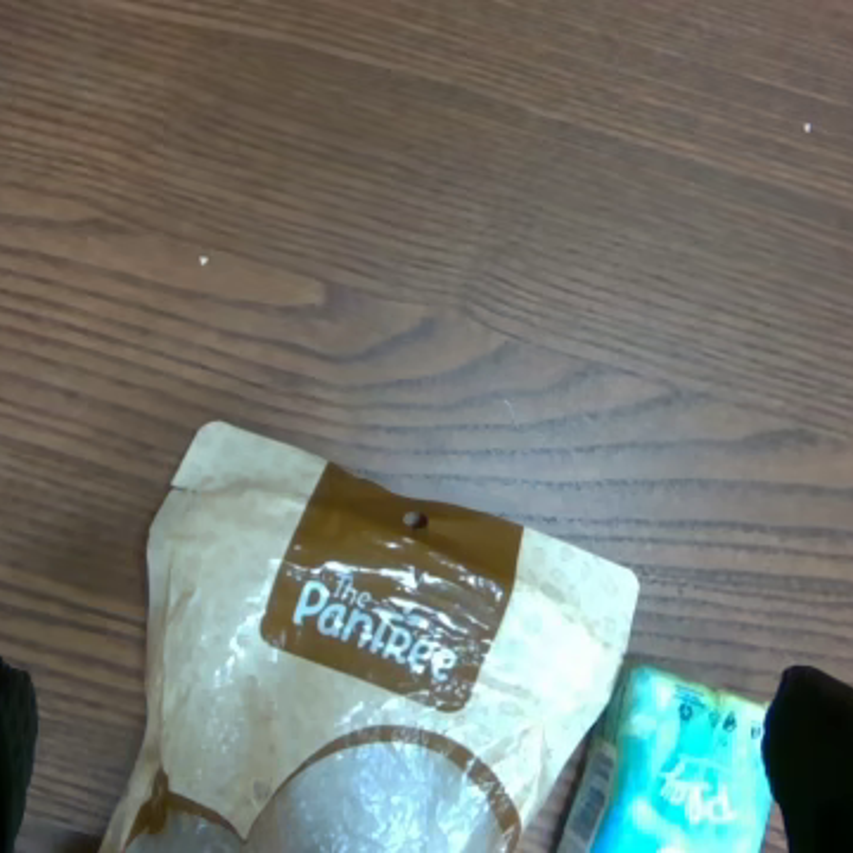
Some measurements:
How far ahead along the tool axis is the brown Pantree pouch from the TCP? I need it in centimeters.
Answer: Estimated 10.8cm.
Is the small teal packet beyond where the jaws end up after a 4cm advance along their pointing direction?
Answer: Yes.
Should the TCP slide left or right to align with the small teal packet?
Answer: My answer: right.
